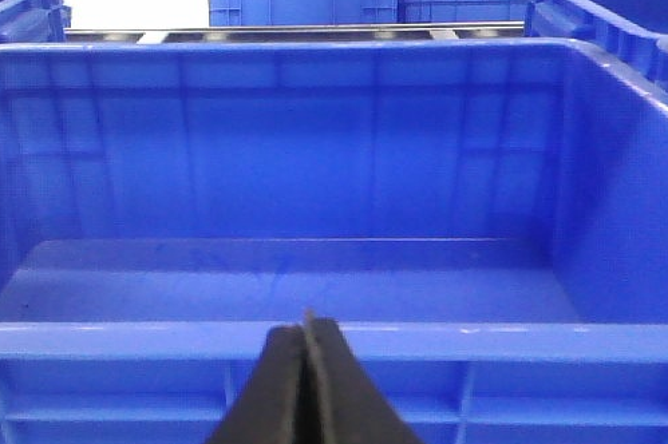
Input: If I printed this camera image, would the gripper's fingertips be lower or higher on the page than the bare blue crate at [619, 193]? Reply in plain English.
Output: The gripper's fingertips are lower in the camera image.
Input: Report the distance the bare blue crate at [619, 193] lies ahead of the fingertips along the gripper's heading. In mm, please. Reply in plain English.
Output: For the fingertips to be even with the bare blue crate at [619, 193], the arm must advance 263 millimeters.
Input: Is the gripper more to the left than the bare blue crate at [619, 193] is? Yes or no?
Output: Yes
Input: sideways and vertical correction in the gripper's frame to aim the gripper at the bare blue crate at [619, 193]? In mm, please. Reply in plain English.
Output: The sideways and vertical offset from the gripper's axis to the bare blue crate at [619, 193] is 184 millimeters right and 64 millimeters down.
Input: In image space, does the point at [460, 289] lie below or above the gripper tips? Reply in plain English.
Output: The point at [460, 289] appears above the gripper tips in the image.
